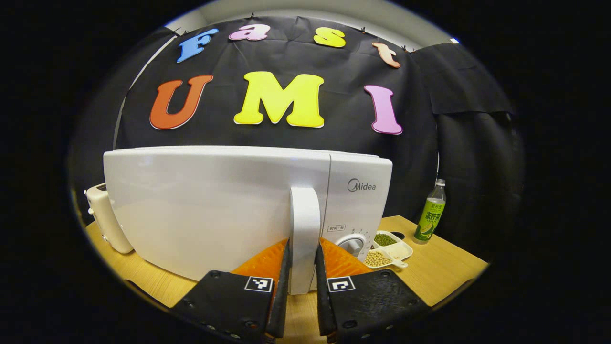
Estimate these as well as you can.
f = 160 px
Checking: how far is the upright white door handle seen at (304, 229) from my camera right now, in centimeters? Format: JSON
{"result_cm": 11.0}
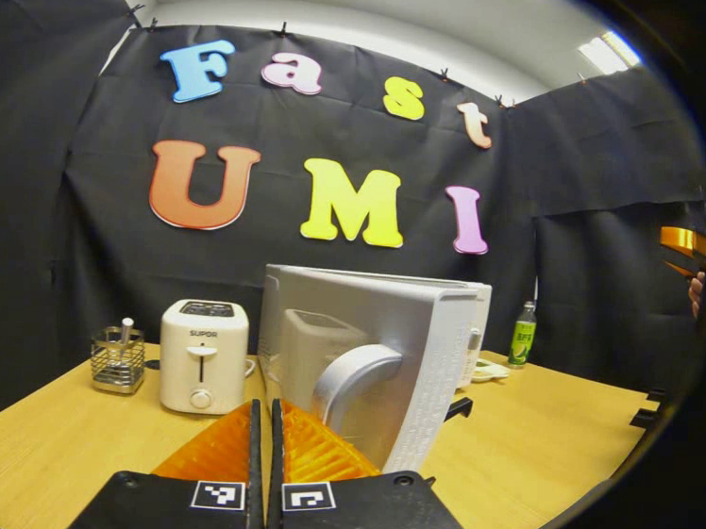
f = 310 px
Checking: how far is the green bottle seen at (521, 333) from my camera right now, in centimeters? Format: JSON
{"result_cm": 69.9}
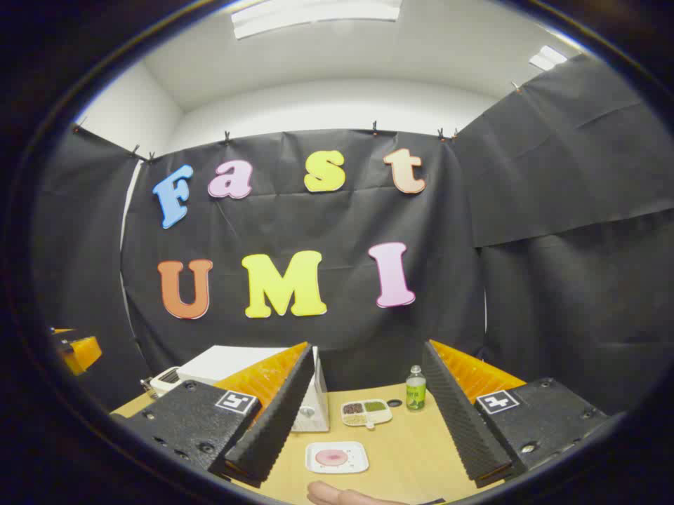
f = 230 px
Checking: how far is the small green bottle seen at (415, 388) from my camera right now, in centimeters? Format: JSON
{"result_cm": 50.7}
